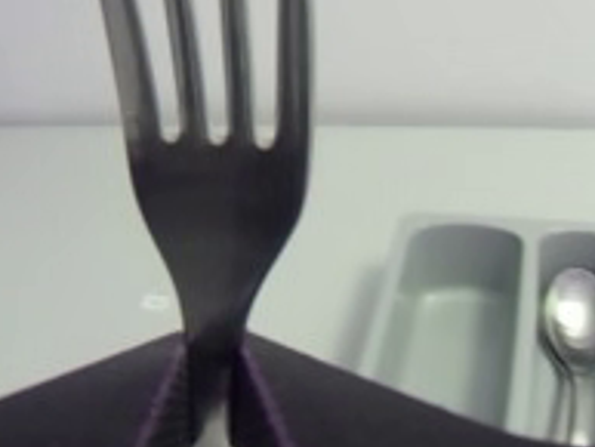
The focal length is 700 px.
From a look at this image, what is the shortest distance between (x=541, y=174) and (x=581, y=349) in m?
0.212

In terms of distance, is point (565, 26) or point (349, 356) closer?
point (349, 356)

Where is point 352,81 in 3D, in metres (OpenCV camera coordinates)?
(0.056, -0.138, 0.678)

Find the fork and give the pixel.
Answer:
(223,205)

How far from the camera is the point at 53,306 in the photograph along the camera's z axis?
1.715 ft

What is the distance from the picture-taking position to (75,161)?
2.328ft

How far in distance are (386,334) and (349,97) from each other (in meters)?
0.348

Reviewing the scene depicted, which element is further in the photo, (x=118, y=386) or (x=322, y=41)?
(x=322, y=41)

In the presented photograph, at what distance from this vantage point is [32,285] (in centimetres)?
55.0

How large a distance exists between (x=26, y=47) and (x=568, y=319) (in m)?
0.639

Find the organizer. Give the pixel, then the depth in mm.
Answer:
(420,294), 477 mm

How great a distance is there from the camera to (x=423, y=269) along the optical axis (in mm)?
473

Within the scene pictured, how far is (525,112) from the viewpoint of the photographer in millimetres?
651

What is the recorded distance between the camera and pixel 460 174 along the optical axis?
59.5cm

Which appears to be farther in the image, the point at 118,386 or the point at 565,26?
the point at 565,26

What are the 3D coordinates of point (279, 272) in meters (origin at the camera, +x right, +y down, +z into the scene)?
(-0.014, 0.037, 0.525)

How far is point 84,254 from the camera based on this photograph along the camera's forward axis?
0.575m

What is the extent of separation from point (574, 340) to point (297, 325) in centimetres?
18.6

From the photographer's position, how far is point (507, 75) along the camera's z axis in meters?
0.632
